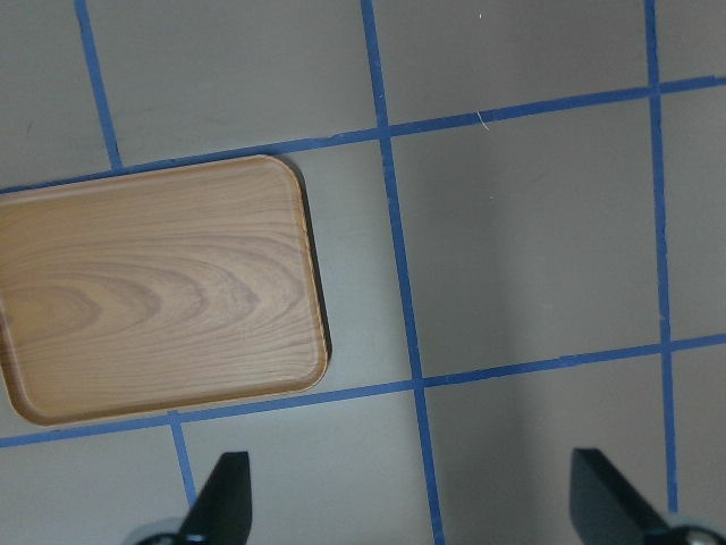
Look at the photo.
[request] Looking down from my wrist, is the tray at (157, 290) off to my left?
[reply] yes
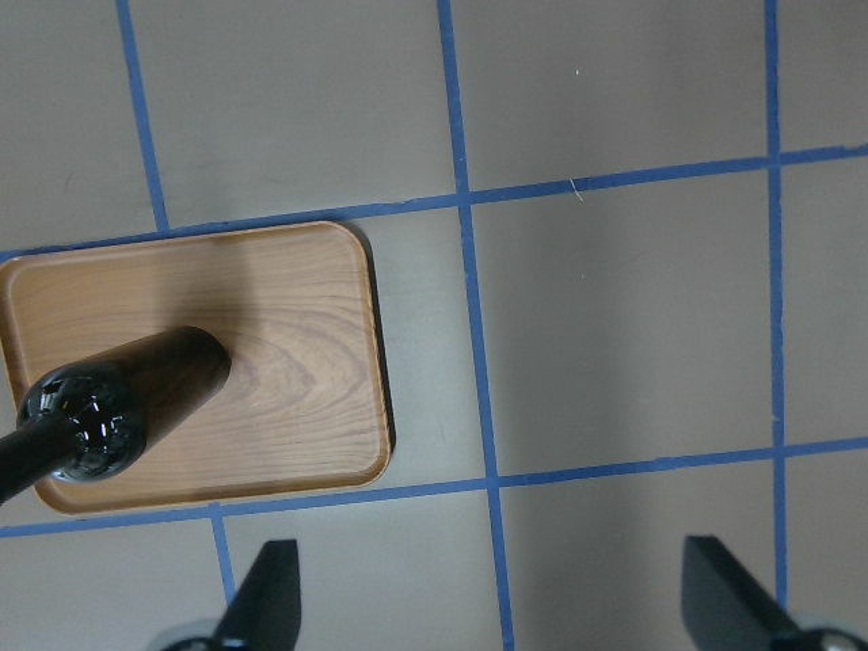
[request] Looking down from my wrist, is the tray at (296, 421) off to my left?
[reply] yes
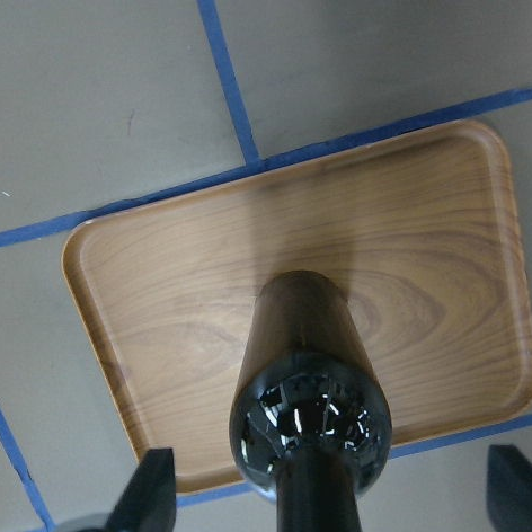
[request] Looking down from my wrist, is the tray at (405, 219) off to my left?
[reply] no
